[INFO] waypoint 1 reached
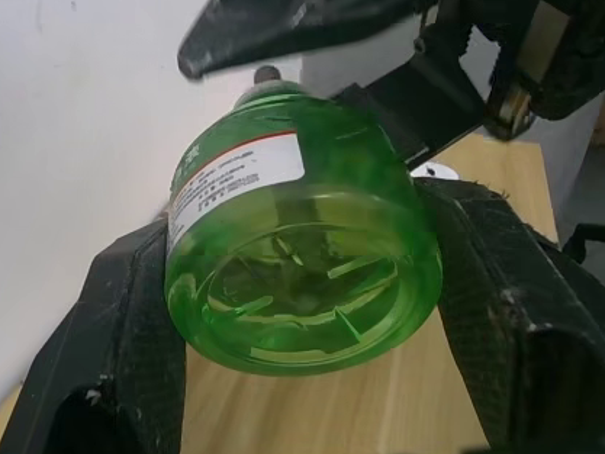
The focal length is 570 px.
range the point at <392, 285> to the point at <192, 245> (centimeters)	3.1
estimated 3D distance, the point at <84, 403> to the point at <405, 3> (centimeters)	6.5
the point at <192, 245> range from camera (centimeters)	7.8
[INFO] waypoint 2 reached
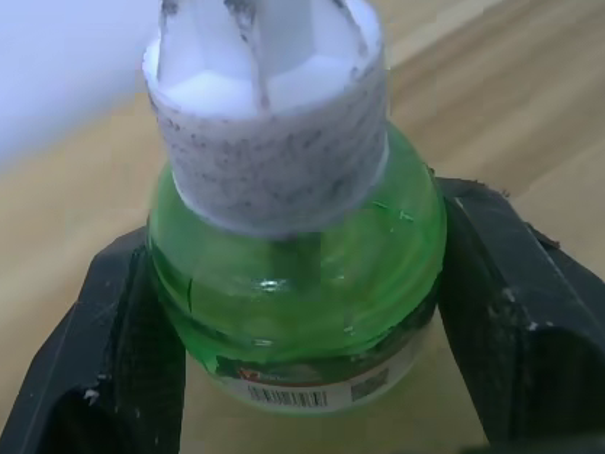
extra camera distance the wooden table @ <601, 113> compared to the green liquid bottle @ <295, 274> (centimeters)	7.5
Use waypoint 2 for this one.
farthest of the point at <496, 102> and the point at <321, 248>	point at <496, 102>
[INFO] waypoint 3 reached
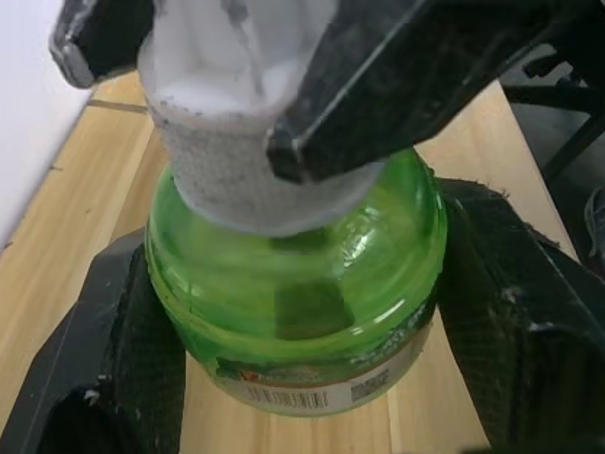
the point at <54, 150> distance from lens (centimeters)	32.3
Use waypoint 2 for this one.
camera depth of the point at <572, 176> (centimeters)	13.1
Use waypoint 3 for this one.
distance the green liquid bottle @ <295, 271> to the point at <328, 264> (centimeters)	0.4
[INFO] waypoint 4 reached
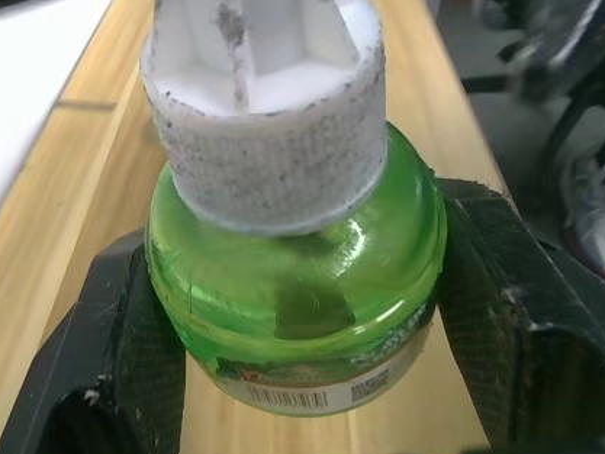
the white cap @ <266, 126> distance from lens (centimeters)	5.5
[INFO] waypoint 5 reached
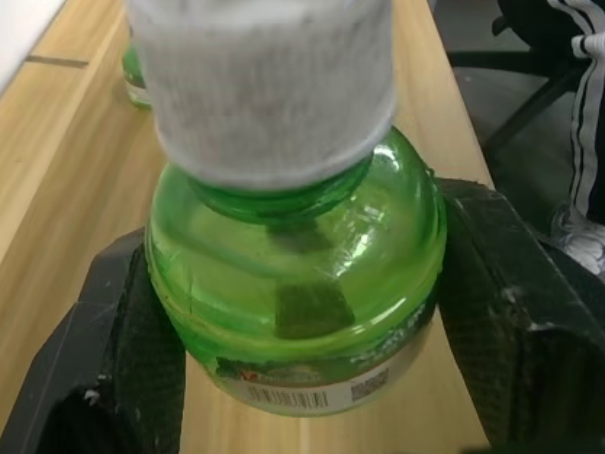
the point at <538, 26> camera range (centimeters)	94.3
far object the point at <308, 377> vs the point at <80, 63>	point at <80, 63>
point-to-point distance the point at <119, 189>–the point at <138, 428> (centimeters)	21.7
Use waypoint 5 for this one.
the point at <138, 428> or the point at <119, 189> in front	point at <138, 428>
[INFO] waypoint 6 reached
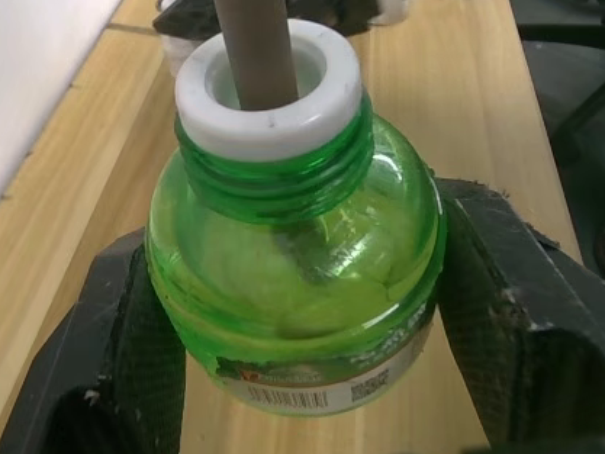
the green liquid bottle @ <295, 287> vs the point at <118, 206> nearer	green liquid bottle @ <295, 287>
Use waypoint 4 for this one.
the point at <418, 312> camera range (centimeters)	7.7
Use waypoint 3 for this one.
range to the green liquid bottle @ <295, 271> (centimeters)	6.7
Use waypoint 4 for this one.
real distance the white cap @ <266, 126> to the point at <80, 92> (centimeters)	35.5
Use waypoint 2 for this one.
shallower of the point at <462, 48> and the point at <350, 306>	point at <350, 306>
